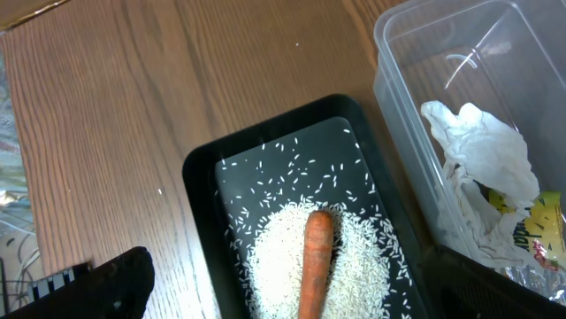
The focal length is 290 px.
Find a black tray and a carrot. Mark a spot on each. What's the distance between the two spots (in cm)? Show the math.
Black tray: at (315, 123), depth: about 31.0 cm
Carrot: at (319, 231), depth: about 26.6 cm
Offset in the image plane: about 10.5 cm
Depth offset = 31.0 - 26.6 = 4.4 cm
Straight-line distance = sqrt(offset in the image plane^2 + depth offset^2) = sqrt(10.5^2 + 4.4^2) = 11.4 cm
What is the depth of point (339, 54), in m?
0.322
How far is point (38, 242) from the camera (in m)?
0.347
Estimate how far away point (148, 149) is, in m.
0.343
